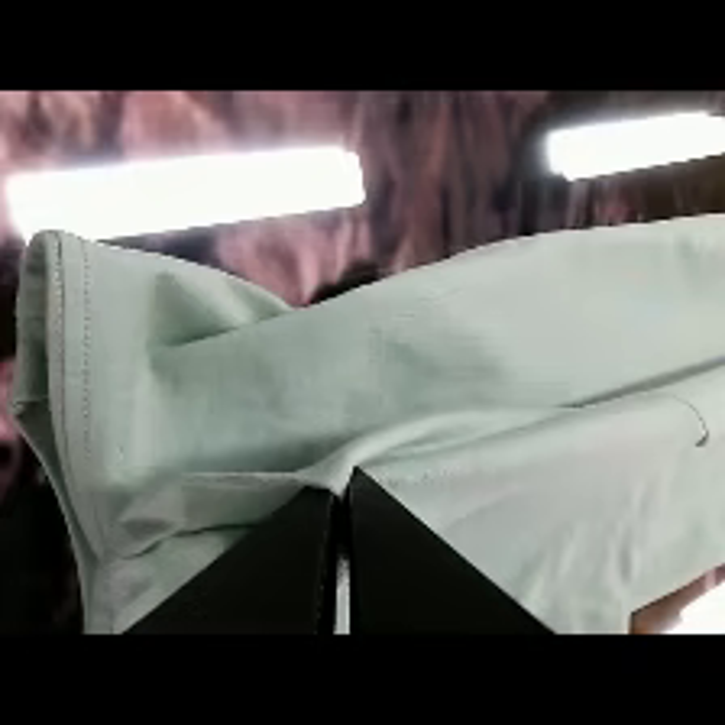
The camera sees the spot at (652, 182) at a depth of 0.35 m.
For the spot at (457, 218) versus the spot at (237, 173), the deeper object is the spot at (457, 218).
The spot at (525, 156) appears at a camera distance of 0.31 m.
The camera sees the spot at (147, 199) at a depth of 0.24 m.
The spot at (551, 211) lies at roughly 0.32 m from the camera.
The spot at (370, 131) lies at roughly 0.27 m from the camera.
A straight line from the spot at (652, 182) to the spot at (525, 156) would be 0.08 m long.
